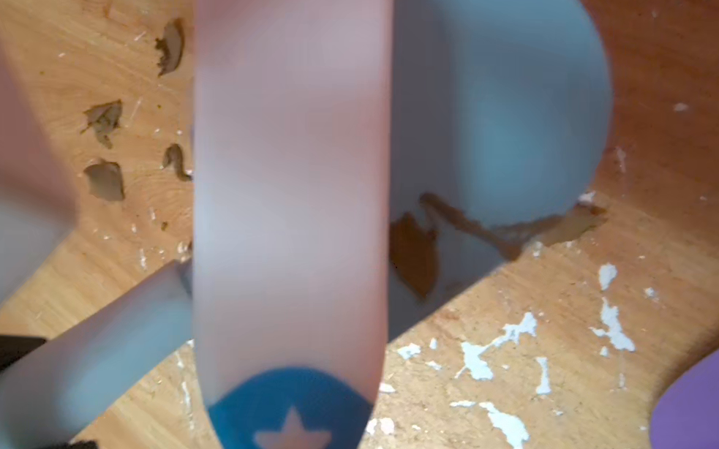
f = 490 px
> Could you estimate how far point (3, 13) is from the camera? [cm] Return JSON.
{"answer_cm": 31.7}
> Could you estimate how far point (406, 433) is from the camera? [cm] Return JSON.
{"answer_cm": 24.0}
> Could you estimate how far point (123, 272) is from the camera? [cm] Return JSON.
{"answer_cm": 28.9}
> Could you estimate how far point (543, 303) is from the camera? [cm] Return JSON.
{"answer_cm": 22.3}
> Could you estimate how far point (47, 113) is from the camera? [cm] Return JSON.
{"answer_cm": 30.6}
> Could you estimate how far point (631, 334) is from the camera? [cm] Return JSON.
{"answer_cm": 21.5}
